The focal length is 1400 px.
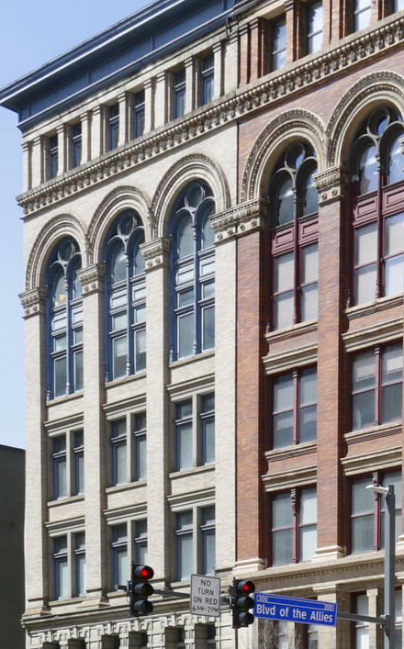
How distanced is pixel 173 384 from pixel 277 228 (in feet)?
26.1

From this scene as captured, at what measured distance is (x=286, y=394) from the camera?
52.2 m

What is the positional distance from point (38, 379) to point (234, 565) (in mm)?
15876

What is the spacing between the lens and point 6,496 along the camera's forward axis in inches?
3039

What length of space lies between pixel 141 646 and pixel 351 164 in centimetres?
2145

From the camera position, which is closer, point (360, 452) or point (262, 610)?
point (262, 610)

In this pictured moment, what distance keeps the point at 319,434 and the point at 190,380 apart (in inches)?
316

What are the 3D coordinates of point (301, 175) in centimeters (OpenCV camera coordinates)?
(376, -561, 5325)

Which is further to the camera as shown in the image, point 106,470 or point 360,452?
point 106,470

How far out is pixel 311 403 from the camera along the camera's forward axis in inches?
2009

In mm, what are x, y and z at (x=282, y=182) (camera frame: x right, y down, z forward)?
(3087, -5469, 54266)

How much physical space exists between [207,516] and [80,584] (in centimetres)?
870

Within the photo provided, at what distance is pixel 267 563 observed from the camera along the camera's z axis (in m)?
51.2

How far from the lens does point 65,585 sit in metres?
61.2

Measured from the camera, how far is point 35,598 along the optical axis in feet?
203

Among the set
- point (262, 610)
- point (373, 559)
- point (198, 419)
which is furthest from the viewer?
point (198, 419)

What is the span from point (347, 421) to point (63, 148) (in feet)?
72.0

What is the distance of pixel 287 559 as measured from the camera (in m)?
50.7

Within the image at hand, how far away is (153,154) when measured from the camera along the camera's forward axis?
59.4 meters

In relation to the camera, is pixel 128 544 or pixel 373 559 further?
pixel 128 544

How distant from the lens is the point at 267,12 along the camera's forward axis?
5465 centimetres

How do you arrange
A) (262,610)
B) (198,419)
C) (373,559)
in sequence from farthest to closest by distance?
(198,419) → (373,559) → (262,610)

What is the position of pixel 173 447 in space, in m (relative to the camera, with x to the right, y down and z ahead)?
(-1.17, 5.00, 56.80)
